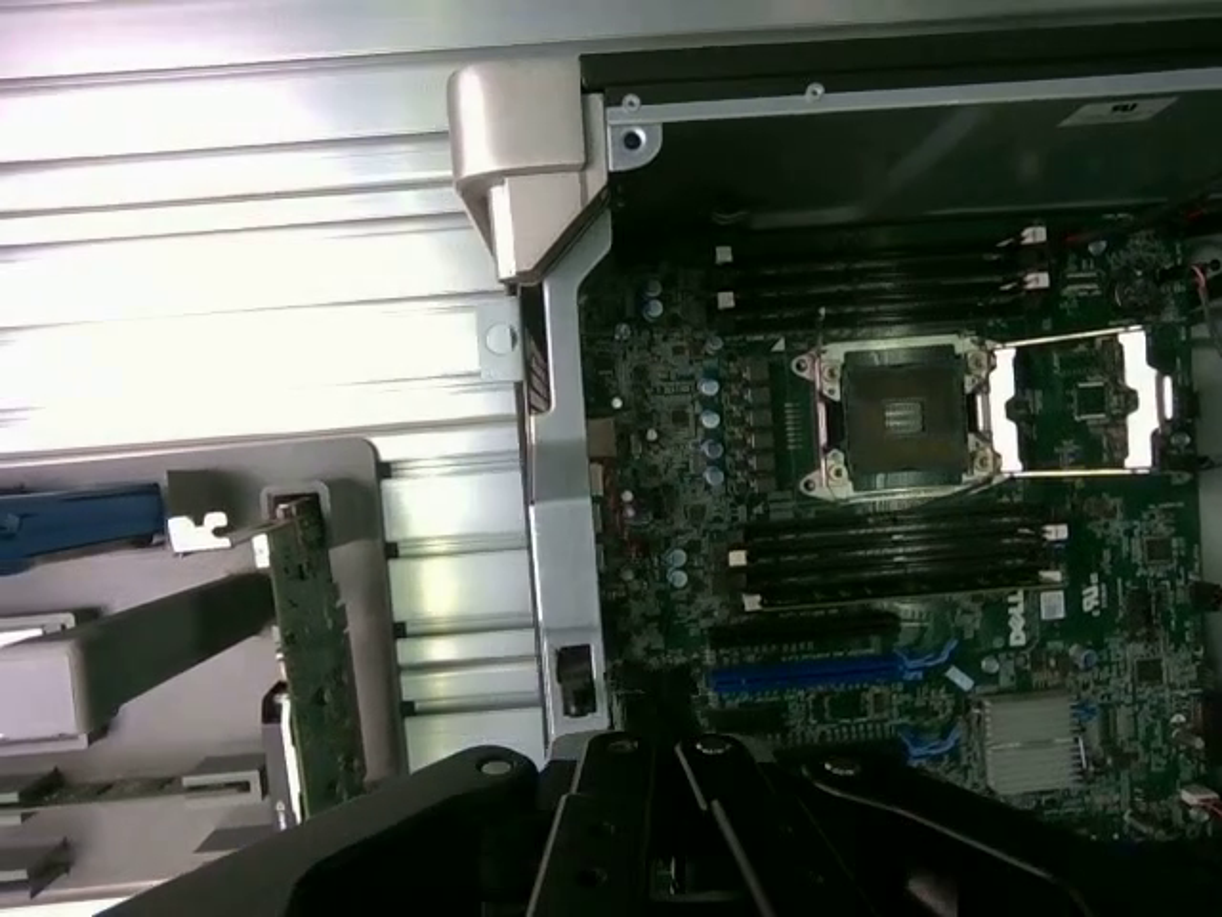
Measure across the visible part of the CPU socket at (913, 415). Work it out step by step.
Real span ≈ 8.0 cm
Edge pixels: (816, 423), (986, 410)
Span in pixels = √((986 - 816)² + (423 - 410)²) = 170 px
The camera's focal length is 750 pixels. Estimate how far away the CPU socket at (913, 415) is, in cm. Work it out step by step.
Depth = focal length × real span / span in pixels = 750 × 8.0 / 170 = 35.3 cm
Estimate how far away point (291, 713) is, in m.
0.289
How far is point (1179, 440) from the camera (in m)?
0.356
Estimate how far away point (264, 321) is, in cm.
36.7
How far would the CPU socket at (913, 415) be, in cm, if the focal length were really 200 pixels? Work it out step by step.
Depth = focal length × real span / span in pixels = 200 × 8.0 / 170 = 9.4 cm
